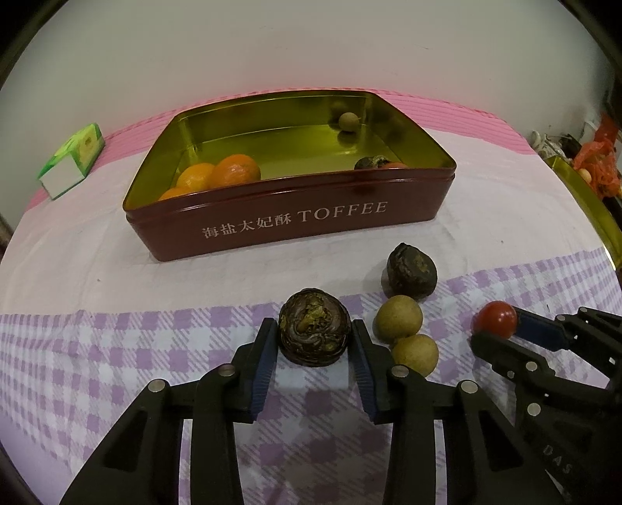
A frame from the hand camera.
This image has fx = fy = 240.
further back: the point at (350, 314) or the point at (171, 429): the point at (350, 314)
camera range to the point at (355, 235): 166 mm
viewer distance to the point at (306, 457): 89 mm
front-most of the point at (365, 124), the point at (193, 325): the point at (193, 325)
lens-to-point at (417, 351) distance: 102 mm
